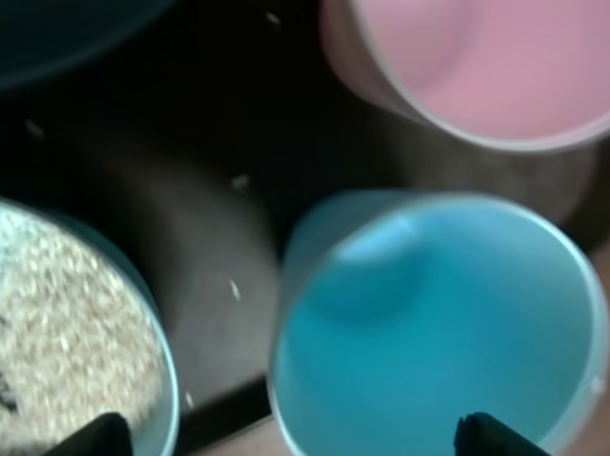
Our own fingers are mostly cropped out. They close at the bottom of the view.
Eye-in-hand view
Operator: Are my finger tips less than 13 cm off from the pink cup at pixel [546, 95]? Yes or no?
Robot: yes
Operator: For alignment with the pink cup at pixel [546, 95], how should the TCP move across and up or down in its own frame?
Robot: right by 5.1 cm; up by 6.1 cm
